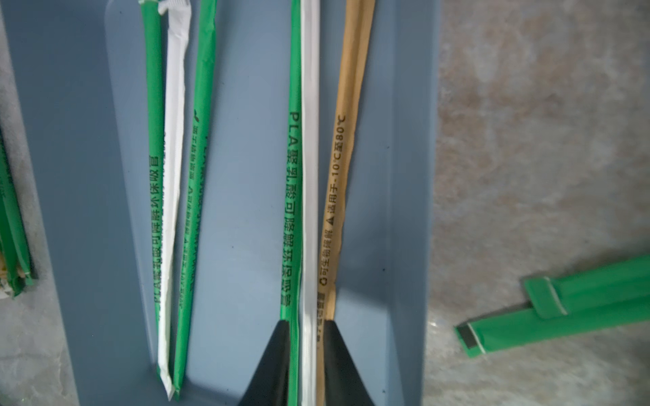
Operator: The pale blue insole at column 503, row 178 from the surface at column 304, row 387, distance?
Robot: no pale blue insole visible
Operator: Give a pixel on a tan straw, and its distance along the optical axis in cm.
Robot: column 346, row 140, 10.5 cm
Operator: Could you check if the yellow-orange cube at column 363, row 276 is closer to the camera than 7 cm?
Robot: not found
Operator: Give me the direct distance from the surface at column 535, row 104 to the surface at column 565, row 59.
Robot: 1.6 cm
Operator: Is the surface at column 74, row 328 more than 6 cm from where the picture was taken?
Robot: yes
